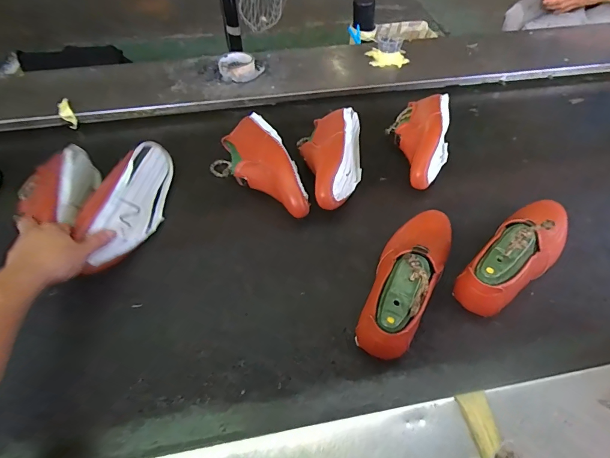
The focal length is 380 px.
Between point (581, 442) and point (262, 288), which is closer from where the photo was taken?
point (581, 442)

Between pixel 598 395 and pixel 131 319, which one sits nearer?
pixel 598 395

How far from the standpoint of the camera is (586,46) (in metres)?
1.249

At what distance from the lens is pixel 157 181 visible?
691mm

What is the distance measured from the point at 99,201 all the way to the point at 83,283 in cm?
13.1

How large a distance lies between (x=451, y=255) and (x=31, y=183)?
0.750 meters

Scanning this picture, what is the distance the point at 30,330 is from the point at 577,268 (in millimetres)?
804

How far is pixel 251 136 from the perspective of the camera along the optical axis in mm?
703

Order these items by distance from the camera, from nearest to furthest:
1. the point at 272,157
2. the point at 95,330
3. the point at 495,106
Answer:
the point at 95,330 → the point at 272,157 → the point at 495,106

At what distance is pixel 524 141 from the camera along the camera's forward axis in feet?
2.635

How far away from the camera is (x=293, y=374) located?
50.0 cm

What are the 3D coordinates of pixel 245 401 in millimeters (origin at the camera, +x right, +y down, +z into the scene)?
(-76, 218, 481)

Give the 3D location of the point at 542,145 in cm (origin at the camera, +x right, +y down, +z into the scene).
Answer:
(50.4, -17.7, 79.2)

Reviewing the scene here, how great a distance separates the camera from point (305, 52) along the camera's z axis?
1007 mm

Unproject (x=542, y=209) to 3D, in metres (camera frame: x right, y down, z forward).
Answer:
(0.397, -0.033, 0.624)

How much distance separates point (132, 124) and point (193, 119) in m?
0.144

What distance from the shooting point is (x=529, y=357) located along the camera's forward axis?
50.5cm

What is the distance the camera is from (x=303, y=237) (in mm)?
630

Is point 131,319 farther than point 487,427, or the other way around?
point 131,319

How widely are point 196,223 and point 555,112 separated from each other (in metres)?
0.849

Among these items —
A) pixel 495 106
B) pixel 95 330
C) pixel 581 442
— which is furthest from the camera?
pixel 495 106

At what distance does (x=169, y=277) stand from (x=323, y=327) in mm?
251

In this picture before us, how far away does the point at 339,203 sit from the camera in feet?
2.108
